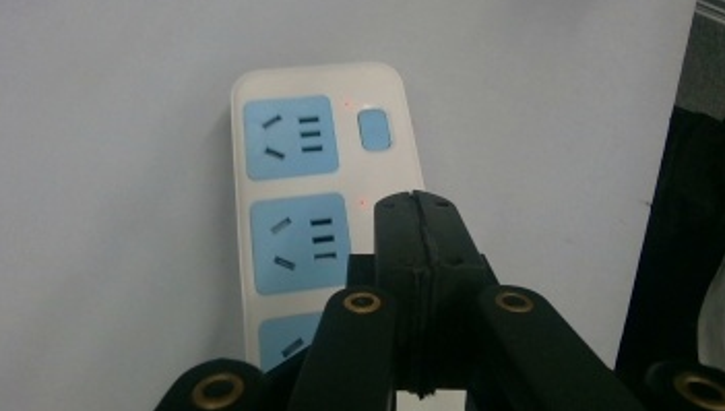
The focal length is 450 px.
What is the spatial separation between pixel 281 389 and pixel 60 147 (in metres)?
0.192

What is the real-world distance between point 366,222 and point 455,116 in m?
0.082

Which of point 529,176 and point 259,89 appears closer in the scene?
point 259,89

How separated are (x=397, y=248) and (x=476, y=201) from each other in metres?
0.129

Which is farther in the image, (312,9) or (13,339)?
(312,9)

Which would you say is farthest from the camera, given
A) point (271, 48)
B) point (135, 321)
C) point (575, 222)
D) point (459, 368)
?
point (271, 48)

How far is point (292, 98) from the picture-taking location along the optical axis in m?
0.180

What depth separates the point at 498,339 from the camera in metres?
0.059

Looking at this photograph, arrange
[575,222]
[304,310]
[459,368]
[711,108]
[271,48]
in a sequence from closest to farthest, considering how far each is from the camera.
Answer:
[459,368] → [304,310] → [575,222] → [271,48] → [711,108]

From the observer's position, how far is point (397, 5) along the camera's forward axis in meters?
0.234

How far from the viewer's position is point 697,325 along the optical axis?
11.04 inches

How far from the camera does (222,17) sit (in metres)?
0.226

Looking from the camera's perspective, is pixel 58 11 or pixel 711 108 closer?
pixel 58 11

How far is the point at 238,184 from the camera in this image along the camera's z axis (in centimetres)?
16.8

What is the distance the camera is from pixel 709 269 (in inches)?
11.42

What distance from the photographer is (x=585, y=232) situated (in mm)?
200

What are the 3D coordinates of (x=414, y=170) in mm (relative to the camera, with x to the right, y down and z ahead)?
(20, -14, 174)

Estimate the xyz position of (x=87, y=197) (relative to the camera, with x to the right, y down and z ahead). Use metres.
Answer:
(-0.117, -0.004, 0.193)

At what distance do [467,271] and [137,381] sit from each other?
153 millimetres

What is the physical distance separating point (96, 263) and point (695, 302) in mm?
342

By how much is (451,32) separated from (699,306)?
237 millimetres

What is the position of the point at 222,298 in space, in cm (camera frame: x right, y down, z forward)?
(-5.7, 3.8, 18.2)

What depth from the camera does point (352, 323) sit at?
0.064 meters
